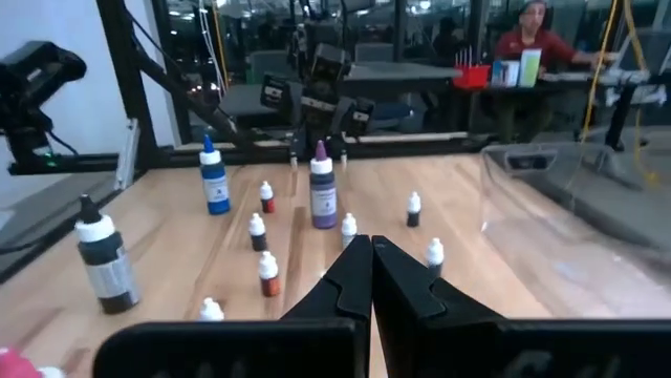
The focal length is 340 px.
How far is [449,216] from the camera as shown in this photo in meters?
0.49

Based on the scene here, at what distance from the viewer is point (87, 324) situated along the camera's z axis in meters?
0.32

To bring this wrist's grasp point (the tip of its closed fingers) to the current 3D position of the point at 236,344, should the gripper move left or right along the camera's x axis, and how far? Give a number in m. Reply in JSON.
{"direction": "left", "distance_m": 0.021}

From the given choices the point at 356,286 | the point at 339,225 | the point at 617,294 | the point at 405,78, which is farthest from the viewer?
the point at 405,78

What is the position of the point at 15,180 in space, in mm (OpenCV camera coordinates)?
(-687, -21, 710)

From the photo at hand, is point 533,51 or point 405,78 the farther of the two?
point 533,51

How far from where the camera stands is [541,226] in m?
0.46

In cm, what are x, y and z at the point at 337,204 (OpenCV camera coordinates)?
(-0.5, 2.3, 54.0)

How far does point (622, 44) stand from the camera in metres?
3.12

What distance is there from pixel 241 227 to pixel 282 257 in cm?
10.4

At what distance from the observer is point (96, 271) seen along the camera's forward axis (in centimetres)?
31.2

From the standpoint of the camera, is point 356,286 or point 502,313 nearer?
point 356,286

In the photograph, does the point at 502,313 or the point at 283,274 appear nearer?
the point at 502,313

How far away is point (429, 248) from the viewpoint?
35.7cm

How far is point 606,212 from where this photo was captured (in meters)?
0.46

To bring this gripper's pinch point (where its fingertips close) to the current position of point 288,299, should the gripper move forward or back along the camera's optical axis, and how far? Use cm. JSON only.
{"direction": "forward", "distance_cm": 23.5}

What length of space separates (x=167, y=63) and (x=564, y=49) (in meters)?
3.39

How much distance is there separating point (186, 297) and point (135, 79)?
521 millimetres

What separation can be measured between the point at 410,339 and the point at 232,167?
69.1 cm

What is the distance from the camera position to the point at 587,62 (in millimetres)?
2983

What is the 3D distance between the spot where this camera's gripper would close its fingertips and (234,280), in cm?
30.4

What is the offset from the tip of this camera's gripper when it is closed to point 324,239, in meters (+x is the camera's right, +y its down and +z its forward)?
(-0.031, 0.047, 0.336)

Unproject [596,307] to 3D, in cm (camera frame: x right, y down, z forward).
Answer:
(24.5, 11.2, 32.2)

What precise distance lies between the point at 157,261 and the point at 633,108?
4.22 metres

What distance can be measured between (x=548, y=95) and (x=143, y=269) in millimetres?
3757

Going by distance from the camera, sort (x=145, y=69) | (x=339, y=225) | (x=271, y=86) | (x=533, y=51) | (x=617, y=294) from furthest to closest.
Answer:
(x=533, y=51) > (x=145, y=69) > (x=271, y=86) > (x=339, y=225) > (x=617, y=294)

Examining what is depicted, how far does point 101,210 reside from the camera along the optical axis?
538mm
